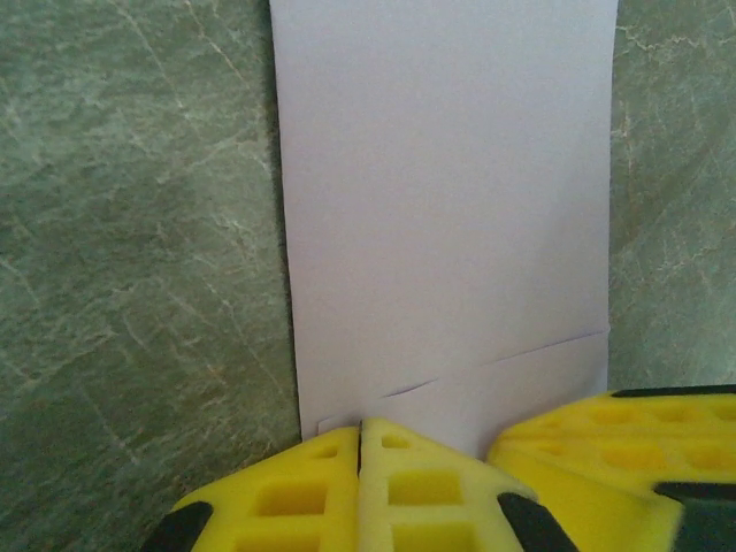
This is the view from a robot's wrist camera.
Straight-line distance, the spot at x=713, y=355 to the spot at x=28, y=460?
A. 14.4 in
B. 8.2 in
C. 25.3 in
B.

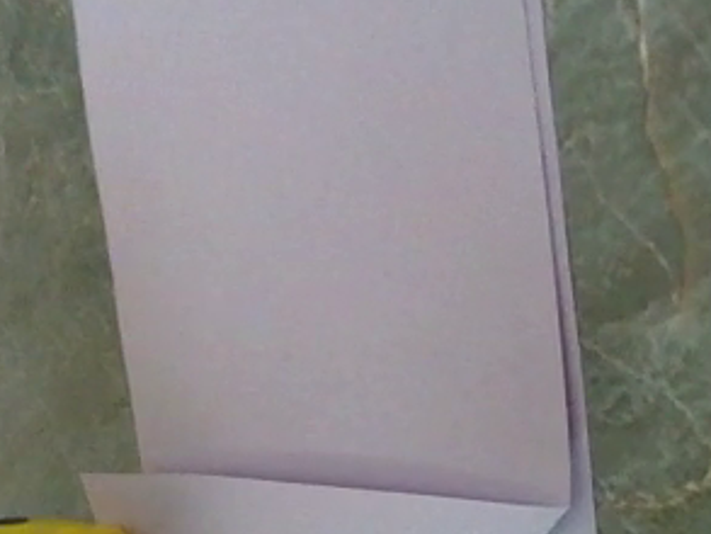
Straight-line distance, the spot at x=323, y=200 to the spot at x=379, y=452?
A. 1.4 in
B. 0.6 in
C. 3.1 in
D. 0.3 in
A.

